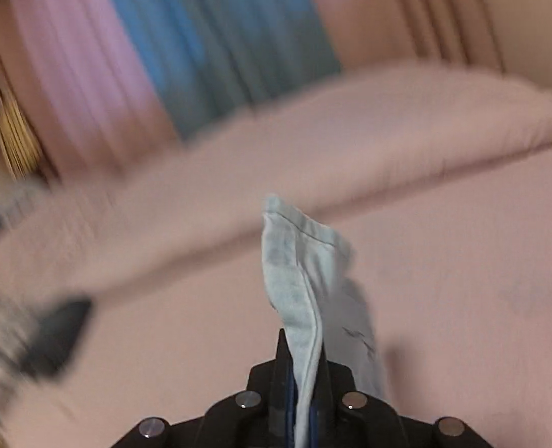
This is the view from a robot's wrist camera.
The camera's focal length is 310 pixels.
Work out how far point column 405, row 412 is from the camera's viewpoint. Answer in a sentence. Along the camera's viewing axis, point column 405, row 412 is 20.3 centimeters out.
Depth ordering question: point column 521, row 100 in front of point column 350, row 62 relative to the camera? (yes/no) yes
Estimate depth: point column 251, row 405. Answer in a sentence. The camera is separated from point column 251, row 405 by 7.5 centimeters.
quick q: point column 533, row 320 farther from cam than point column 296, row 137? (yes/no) no
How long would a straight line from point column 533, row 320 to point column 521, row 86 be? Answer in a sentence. Taking depth into account, point column 533, row 320 and point column 521, row 86 are 57.2 centimeters apart.
